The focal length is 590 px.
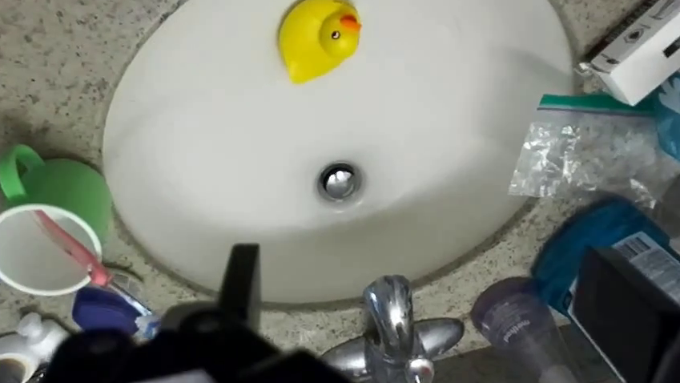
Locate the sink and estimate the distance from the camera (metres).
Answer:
[222,141], 0.506 metres

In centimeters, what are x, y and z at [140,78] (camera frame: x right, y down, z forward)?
(-15.4, -8.7, 44.8)

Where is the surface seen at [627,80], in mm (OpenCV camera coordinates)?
(228, -88, 484)

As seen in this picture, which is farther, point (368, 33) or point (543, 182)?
point (543, 182)

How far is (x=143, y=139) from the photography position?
18.87 inches

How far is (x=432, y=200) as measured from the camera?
59.3 cm

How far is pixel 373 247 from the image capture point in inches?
23.96

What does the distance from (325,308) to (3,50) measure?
38.0 cm

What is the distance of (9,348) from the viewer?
51.2 centimetres

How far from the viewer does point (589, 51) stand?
51.6 cm

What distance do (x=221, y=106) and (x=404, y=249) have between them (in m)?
0.24

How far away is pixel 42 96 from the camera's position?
430 mm

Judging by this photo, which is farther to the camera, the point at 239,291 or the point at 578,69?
the point at 578,69

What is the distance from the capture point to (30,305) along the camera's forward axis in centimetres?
51.6

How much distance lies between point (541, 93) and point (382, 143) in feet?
0.49

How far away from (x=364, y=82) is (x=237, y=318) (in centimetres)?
40.7

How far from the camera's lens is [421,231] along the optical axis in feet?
1.99

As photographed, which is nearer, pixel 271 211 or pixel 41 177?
pixel 41 177

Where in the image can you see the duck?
(311,41)
